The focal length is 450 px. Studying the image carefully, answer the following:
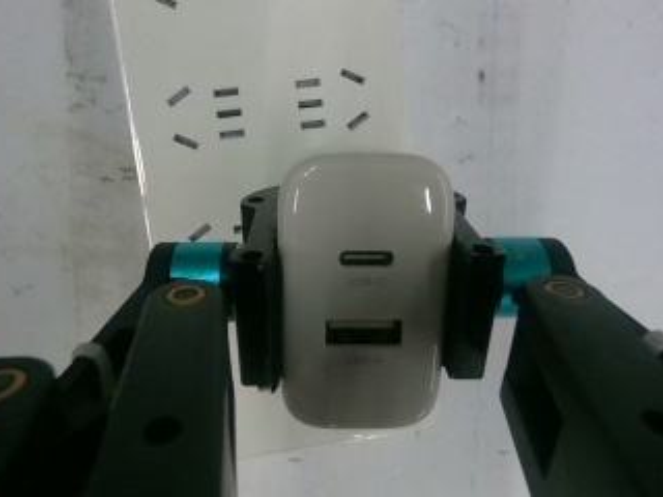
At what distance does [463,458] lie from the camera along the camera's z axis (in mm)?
188

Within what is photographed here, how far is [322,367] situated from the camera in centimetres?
9.3

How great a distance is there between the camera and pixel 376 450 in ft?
0.600

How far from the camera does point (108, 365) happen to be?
6.9cm

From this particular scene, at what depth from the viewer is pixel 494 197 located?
18.0 centimetres

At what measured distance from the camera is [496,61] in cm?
17.6

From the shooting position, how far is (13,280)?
0.523 feet

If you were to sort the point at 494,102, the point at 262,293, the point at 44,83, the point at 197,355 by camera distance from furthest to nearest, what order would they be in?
the point at 494,102 → the point at 44,83 → the point at 262,293 → the point at 197,355

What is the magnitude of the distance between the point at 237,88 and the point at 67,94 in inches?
2.72

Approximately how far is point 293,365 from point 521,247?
0.052 metres

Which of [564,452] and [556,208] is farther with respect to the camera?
[556,208]

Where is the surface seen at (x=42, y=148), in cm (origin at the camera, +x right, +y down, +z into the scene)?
(-10.4, -3.6, 15.7)

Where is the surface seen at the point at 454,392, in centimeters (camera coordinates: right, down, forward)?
(5.0, 5.9, 18.5)

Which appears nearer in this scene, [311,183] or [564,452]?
[564,452]

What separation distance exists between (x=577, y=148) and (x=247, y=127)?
0.432 feet

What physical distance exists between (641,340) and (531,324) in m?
0.015

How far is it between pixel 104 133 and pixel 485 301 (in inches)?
5.62

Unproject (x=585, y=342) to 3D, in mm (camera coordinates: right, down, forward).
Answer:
(36, 13, 65)

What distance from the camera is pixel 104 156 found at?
160mm

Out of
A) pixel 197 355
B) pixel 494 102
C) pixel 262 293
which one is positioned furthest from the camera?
pixel 494 102

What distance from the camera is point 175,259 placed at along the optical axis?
0.086m

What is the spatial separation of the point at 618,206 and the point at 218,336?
0.183m
